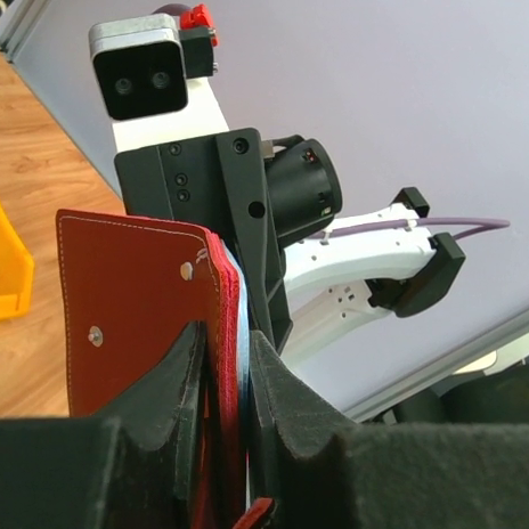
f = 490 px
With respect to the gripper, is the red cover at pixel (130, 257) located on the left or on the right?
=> left
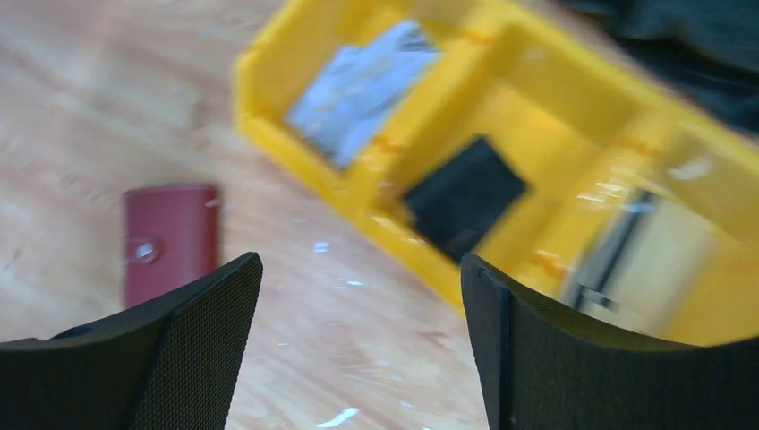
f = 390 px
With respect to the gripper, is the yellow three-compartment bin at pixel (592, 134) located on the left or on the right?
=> right
